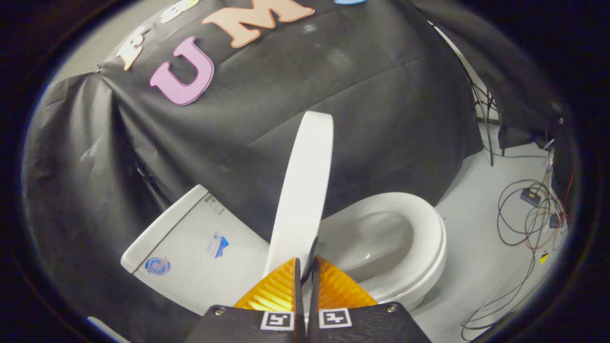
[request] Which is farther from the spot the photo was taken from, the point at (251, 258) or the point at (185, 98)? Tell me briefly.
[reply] I'd go with the point at (185, 98).
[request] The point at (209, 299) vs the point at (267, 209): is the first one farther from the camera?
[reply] Nope
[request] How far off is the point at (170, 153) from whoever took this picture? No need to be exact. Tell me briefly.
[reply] Roughly 67 centimetres from the viewpoint.
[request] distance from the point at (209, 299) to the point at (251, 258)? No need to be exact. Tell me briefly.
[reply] approx 18 centimetres
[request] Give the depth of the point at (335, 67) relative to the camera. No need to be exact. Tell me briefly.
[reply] The point at (335, 67) sits about 55 centimetres away.
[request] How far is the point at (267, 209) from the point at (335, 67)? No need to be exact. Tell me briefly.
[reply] Around 68 centimetres, point to point.
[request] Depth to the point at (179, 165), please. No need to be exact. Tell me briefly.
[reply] 69 centimetres.
